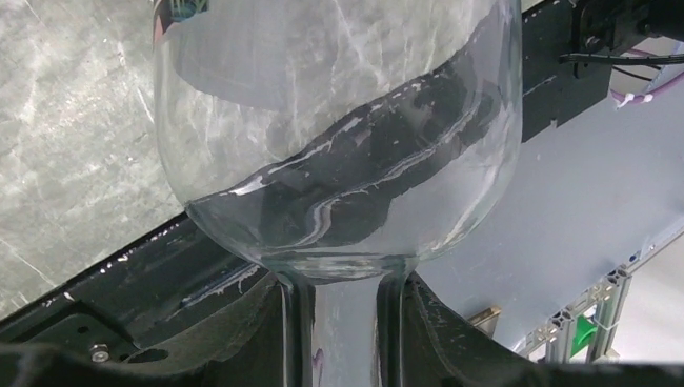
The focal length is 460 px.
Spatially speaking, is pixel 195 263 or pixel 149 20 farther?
pixel 195 263

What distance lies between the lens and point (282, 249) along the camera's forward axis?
107mm

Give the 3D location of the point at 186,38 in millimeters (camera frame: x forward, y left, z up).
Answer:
(98, 32, 32)

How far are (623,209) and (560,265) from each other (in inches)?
4.54

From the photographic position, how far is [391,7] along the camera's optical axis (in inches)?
3.72

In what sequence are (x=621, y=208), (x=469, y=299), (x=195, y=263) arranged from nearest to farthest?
(x=195, y=263) → (x=469, y=299) → (x=621, y=208)

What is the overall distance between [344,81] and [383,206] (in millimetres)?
29

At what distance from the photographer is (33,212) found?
25.3cm

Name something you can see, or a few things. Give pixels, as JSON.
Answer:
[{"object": "clear wine bottle", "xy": [340, 122]}]

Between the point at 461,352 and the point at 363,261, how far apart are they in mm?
38

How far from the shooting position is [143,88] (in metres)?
0.246

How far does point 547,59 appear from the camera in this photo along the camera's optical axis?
0.368 meters

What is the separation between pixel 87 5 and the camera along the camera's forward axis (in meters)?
0.217

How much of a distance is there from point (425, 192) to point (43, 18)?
0.200 m

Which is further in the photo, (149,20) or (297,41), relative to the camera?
(149,20)

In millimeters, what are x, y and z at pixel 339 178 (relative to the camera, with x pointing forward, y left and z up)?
(100, 0, 3)

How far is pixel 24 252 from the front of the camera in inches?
10.30

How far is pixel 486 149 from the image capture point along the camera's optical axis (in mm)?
110
